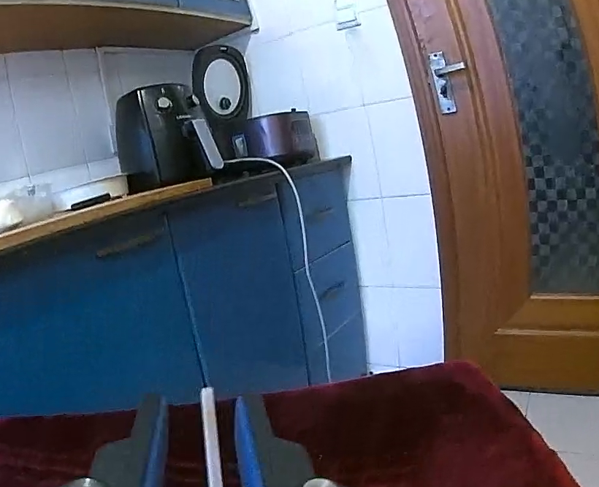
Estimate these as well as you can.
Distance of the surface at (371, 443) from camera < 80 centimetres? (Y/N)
Y
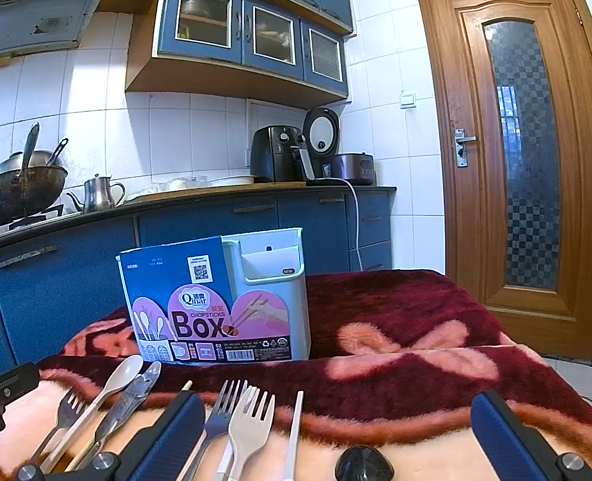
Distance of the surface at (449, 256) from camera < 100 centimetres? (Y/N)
N
